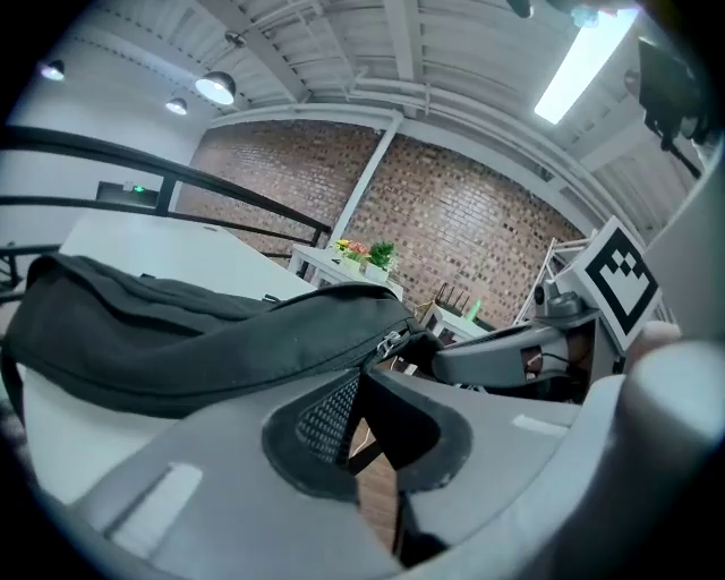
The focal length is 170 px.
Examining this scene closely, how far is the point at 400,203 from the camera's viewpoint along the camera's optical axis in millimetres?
1709

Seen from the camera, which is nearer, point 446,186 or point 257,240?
point 446,186

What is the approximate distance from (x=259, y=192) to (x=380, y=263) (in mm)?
2444

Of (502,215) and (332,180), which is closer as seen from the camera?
(502,215)

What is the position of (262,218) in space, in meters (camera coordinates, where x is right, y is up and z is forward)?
(-1.512, 1.049, 2.248)

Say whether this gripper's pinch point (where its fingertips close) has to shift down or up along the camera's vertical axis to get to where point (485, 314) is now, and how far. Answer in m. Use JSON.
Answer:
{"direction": "down", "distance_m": 0.228}

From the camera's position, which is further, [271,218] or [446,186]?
[271,218]

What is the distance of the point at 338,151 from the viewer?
72.35 inches

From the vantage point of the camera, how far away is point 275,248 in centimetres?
221.3

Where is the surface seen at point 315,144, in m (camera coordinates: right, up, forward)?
(-0.657, 1.983, 1.909)

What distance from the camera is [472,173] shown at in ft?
4.768

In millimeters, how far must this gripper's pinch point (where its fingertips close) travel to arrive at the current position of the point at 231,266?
464

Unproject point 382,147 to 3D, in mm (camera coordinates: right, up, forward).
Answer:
(207, 1517, 1542)

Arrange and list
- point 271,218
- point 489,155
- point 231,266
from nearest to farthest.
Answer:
point 231,266 < point 489,155 < point 271,218

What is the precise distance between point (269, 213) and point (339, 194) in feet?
3.721

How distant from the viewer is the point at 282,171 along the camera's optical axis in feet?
6.850

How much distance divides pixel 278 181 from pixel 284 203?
411mm

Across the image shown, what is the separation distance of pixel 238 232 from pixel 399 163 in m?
2.640

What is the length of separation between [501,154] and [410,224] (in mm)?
1410

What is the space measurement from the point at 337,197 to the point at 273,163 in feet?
4.506

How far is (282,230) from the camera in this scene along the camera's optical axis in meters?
2.161

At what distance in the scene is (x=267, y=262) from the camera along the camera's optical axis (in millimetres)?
556

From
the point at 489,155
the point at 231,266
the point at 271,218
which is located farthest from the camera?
the point at 271,218

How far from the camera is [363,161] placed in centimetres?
177.4

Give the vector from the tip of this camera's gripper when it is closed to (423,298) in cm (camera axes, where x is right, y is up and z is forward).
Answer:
(62.6, -6.0, 164.0)

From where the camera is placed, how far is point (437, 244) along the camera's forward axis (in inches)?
65.02

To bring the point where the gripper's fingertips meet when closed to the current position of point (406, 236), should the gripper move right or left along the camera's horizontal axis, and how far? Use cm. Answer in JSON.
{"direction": "right", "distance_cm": 44.5}
